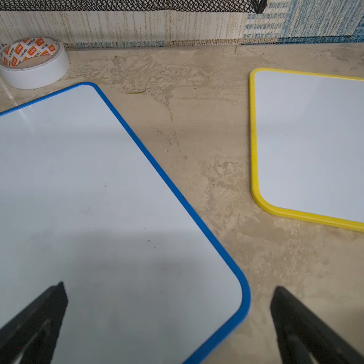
the blue-framed whiteboard @ (x=38, y=198) lateral side:
left
tool tip to the blue-framed whiteboard @ (x=38, y=198) along axis:
0.099 m
